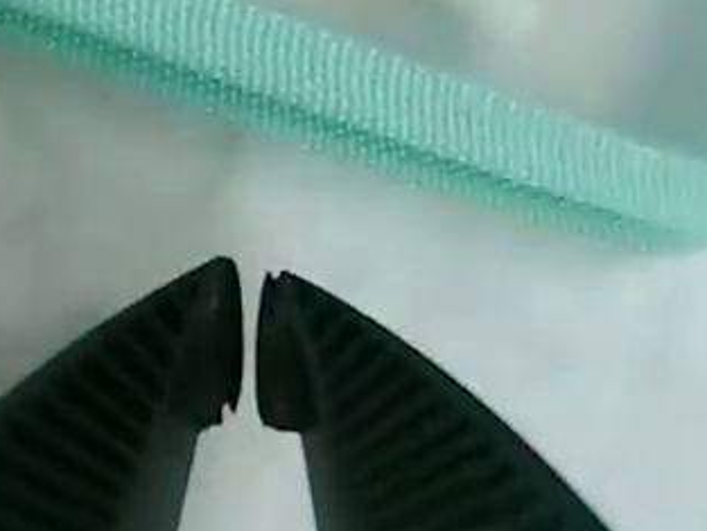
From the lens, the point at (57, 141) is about 15 centimetres away.
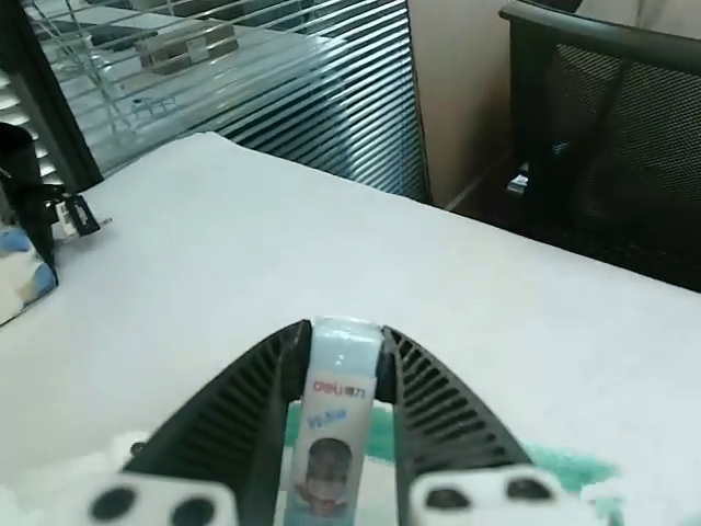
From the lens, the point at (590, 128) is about 62 centimetres away.
